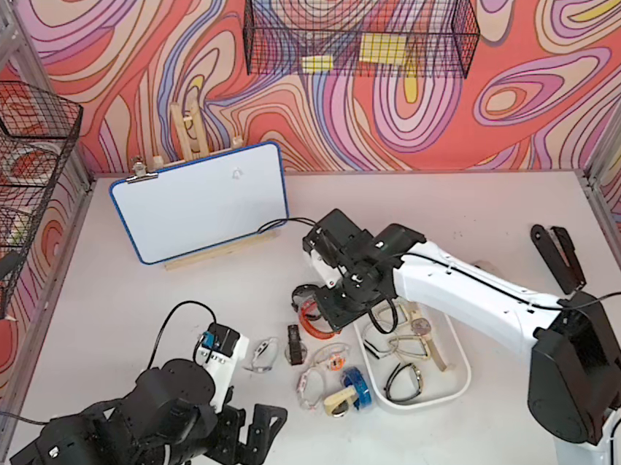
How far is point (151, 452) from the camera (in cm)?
51.4
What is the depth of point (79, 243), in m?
1.107
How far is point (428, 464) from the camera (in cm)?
83.4
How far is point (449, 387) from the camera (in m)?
0.910
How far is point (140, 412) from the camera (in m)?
0.488
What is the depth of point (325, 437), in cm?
86.6
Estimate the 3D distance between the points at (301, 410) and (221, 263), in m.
0.335
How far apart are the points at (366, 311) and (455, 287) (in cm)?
23.0
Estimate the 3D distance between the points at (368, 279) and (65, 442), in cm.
35.0
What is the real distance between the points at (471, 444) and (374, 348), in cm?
21.6
